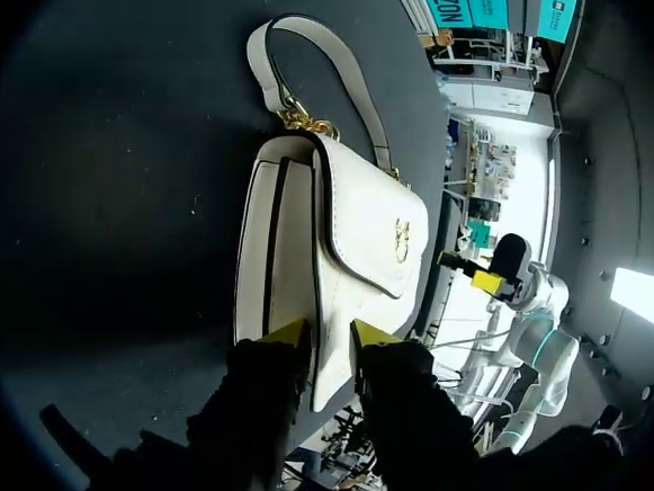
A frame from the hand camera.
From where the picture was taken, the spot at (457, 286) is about 4039 mm away.
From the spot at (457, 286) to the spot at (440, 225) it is 3698 mm.
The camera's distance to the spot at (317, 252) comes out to 99 mm.
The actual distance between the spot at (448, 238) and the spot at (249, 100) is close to 1163 mm.
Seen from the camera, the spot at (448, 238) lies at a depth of 1073 mm.
